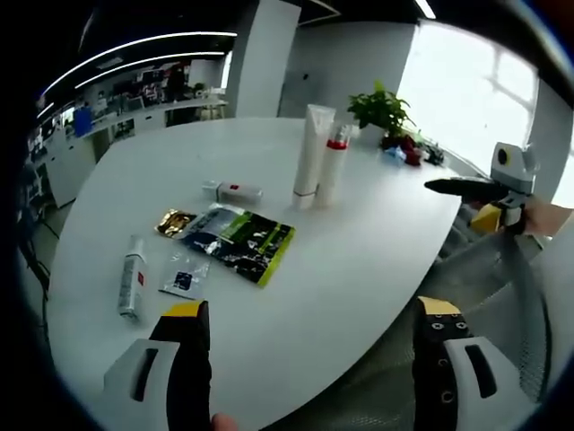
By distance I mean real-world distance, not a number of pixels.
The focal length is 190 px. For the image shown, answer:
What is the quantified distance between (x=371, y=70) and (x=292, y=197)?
2.662 metres

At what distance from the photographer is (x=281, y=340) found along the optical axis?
6.61 inches

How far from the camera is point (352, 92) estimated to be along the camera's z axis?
2.192 m

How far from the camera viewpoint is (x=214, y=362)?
13.1cm

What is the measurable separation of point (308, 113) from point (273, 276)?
22.8cm

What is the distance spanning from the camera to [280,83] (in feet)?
7.587

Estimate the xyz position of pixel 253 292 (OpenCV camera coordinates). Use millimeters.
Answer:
(-62, 83, 206)

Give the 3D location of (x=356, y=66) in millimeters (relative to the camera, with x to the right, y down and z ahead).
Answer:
(718, -2184, 1958)

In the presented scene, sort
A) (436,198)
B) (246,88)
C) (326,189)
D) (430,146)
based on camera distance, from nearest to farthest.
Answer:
(326,189)
(436,198)
(430,146)
(246,88)

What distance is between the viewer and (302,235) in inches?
11.81

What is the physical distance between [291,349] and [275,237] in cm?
16.3

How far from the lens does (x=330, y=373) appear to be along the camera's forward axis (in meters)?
0.146

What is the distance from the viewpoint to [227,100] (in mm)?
2295

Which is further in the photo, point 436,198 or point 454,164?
point 454,164

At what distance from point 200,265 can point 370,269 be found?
0.792 feet

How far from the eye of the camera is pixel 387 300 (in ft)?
0.751

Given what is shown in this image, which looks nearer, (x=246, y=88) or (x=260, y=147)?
(x=260, y=147)

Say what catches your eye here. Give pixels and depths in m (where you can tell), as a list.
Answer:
- gold sachet (174, 222): 0.258 m
- small clear sachet (184, 274)
- white table (359, 260): 0.279 m
- tall white tube (313, 153): 0.284 m
- red collar (337, 145): 0.306 m
- dark green packet (240, 241): 0.259 m
